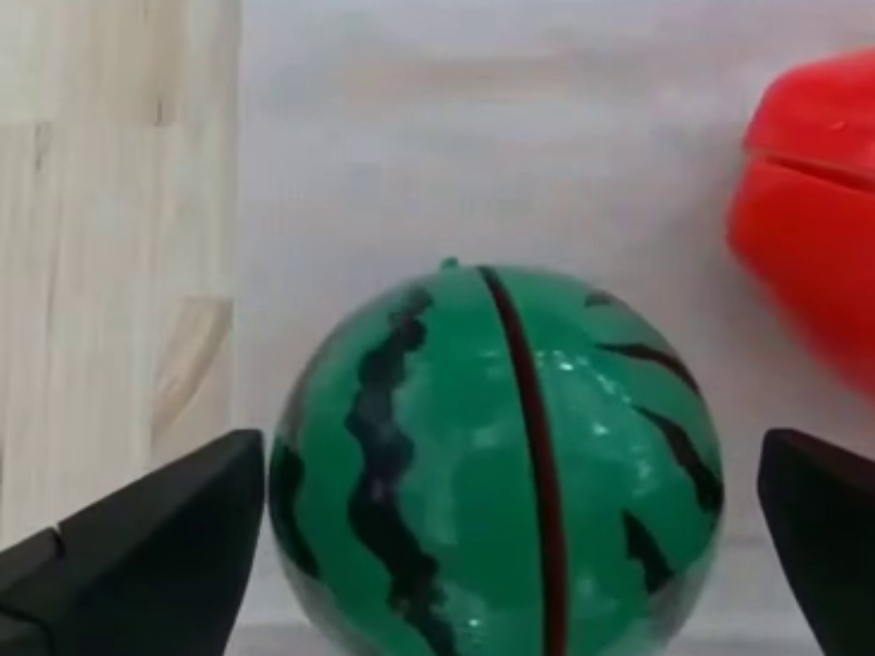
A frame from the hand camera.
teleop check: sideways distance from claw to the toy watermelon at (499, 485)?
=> 0.005 m to the left
